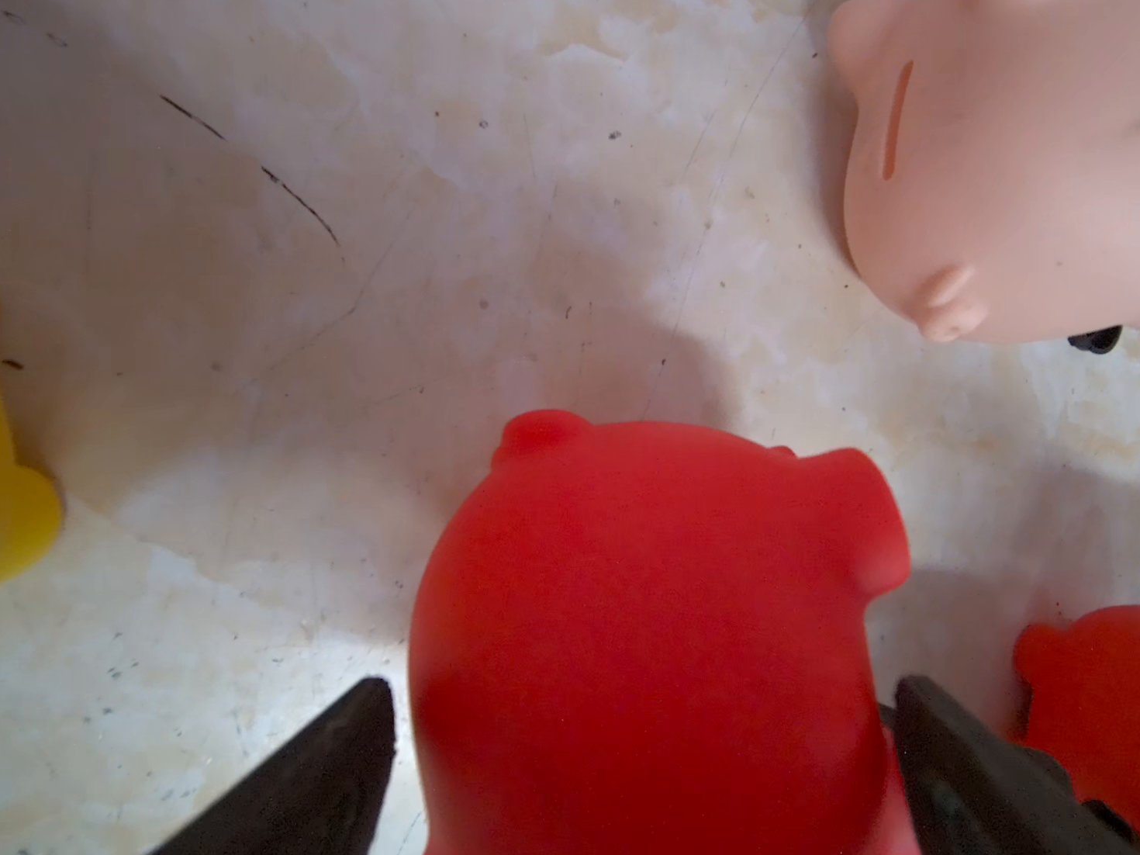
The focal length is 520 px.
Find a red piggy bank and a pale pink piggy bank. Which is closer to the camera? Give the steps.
Red piggy bank: at (650, 733), depth ≈ 7.4 cm
Pale pink piggy bank: at (1058, 90), depth ≈ 12.5 cm
Compare the depths: 7.4 < 12.5
Answer: red piggy bank
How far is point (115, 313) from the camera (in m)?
0.126
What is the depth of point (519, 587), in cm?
8.4
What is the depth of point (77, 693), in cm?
12.6
